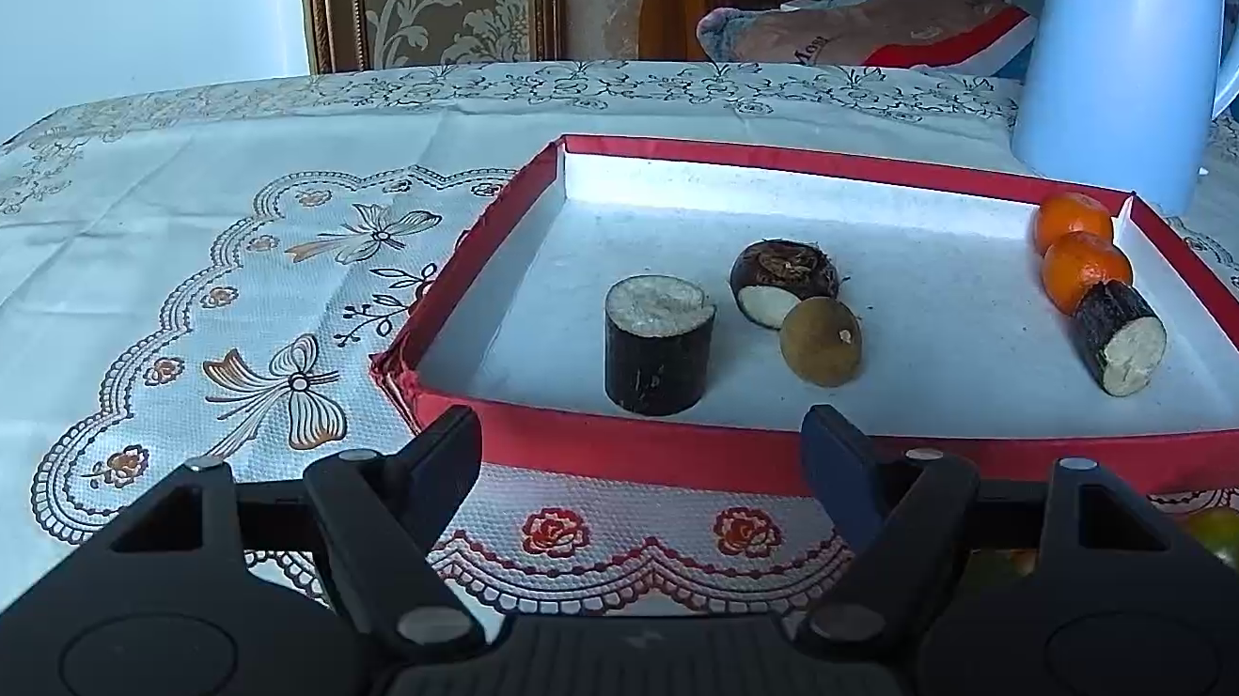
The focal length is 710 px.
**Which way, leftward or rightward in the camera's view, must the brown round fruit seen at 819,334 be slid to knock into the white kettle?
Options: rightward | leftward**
rightward

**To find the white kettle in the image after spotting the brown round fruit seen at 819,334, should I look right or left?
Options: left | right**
right

